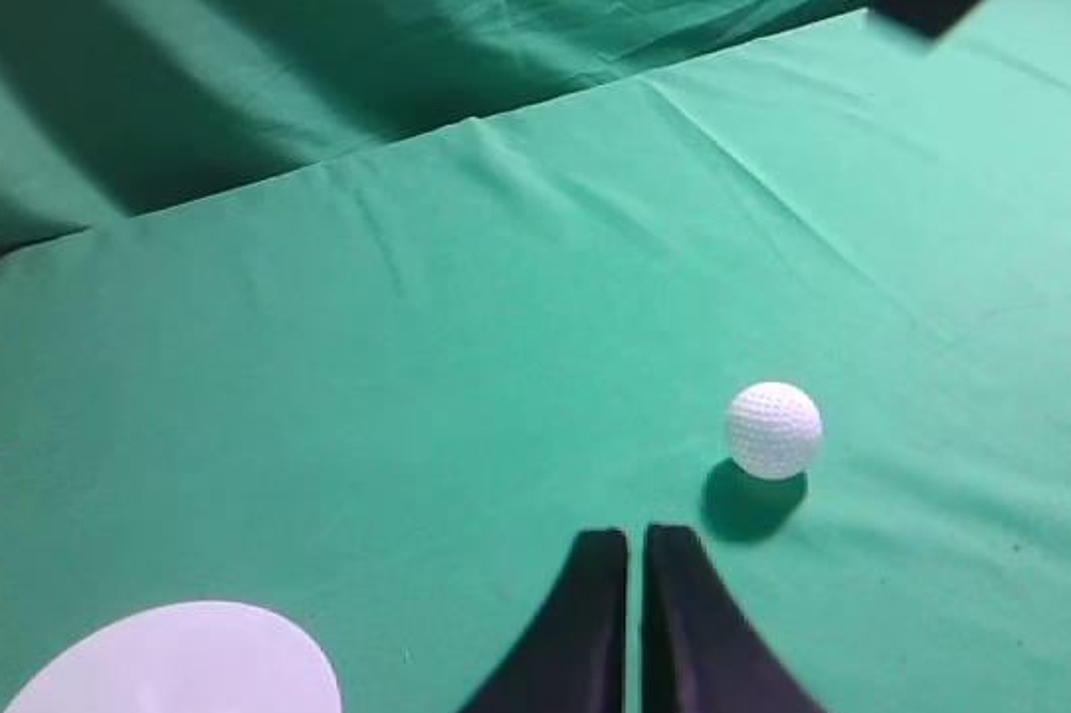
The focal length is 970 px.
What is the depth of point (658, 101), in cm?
70.2
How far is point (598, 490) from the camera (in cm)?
41.9
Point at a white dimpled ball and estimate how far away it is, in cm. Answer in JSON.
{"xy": [773, 416], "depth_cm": 38.9}
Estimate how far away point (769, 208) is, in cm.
57.7
